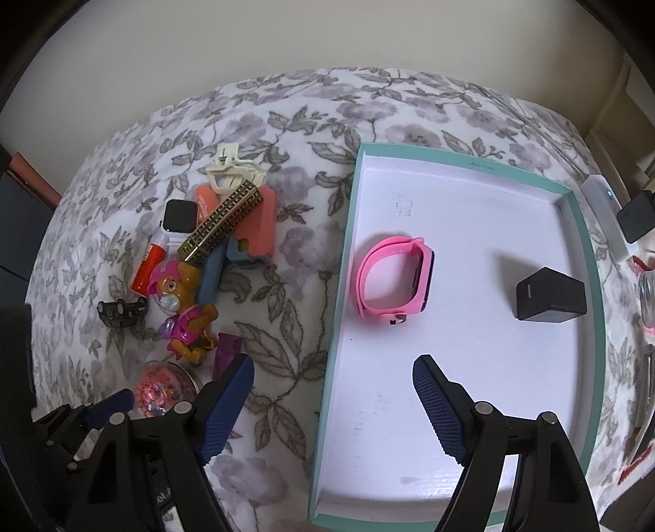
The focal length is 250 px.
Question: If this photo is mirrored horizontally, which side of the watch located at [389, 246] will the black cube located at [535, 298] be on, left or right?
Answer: left

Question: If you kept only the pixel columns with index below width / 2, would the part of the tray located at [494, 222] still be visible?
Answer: no

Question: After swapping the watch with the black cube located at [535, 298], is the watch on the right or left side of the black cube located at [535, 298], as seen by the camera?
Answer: right

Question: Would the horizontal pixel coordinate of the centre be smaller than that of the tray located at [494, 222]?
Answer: yes

